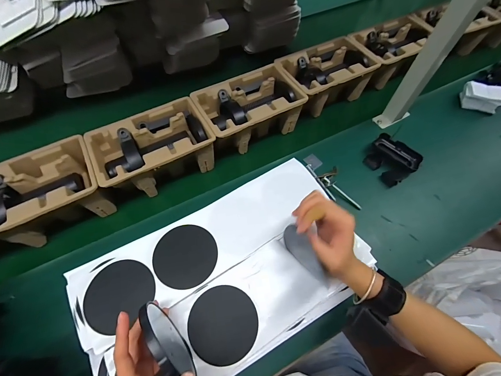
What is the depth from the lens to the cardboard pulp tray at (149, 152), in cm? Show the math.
Edge pixels: (94, 174), (211, 131)
Real size across the view ≈ 26.5 cm
Apparent size = √((211 − 94)² + (174 − 131)²) = 125 px
Focal length ≈ 250 px
Distance = focal length × real size ÷ apparent size = 250 × 26.5 ÷ 125 = 53.0 cm
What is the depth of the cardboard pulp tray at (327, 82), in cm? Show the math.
Edge pixels: (275, 61), (380, 65)
Real size across the view ≈ 27.3 cm
Apparent size = √((380 − 275)² + (65 − 61)²) = 105 px
Distance = focal length × real size ÷ apparent size = 250 × 27.3 ÷ 105 = 65.0 cm
